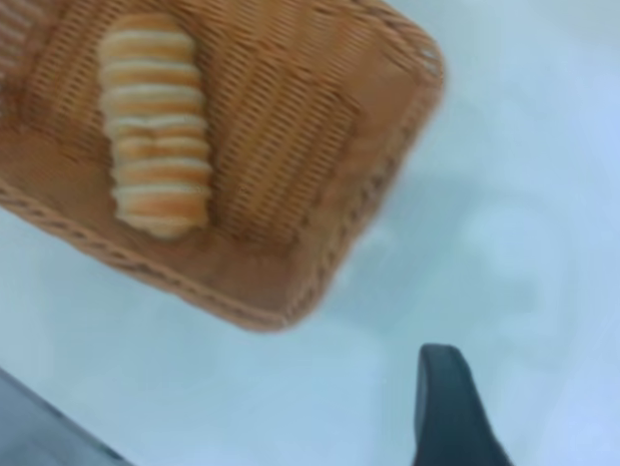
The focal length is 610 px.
the basket at (x=322, y=242) range from camera: 37.1 cm.
spatial distance the basket at (x=322, y=242) to the bread at (x=156, y=121): 12.6 cm.
which farther point (x=115, y=349) or the bread at (x=156, y=121): Point (x=115, y=349).
